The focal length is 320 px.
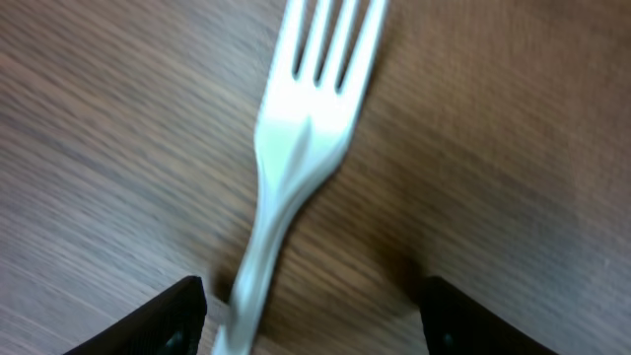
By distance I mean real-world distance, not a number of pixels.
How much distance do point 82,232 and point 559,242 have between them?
0.152 m

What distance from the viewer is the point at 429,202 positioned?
96 millimetres

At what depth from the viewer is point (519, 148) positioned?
0.092 m

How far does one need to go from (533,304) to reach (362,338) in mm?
54

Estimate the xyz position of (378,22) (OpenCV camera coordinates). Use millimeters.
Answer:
(18, -44, 91)

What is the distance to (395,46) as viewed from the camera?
9.2 cm

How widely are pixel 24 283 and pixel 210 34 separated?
0.108 metres

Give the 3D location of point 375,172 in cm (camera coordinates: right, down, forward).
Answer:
(1.8, -0.2, 9.7)

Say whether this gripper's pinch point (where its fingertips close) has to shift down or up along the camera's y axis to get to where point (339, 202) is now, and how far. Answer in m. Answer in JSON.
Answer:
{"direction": "up", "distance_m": 0.026}

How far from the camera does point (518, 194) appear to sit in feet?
0.309

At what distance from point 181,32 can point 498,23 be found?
0.092 meters

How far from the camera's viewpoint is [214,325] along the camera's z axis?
10.7 centimetres

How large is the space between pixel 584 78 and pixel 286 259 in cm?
10.1

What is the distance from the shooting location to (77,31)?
99 millimetres

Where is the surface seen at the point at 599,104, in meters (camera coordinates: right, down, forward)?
(0.080, -0.021, 0.089)

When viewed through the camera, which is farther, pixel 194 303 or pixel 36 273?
pixel 36 273

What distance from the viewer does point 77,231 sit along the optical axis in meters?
0.107

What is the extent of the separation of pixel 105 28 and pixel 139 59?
0.014 m

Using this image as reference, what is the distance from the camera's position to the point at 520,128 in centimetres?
9.2

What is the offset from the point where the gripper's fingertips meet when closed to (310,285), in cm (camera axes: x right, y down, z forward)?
(-0.1, 0.1, 0.7)

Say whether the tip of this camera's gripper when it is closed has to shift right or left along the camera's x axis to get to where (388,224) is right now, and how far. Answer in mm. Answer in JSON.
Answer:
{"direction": "right", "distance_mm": 23}

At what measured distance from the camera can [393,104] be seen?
0.094 metres

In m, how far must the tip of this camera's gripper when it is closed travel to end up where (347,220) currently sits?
0.024
